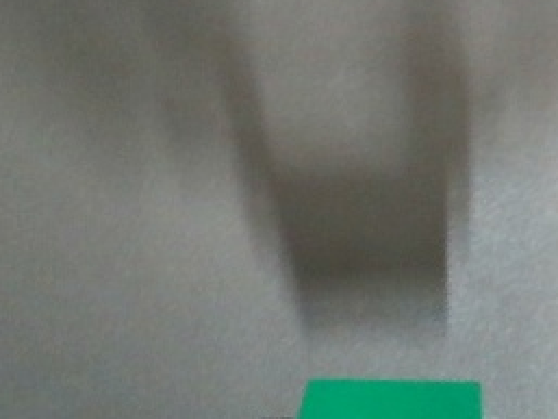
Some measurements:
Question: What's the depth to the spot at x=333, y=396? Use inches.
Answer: Around 6.1 in.

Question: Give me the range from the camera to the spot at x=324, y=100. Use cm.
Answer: Around 18.9 cm.

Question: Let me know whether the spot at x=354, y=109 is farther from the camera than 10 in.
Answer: No.

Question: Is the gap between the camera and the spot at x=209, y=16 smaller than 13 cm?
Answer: No.

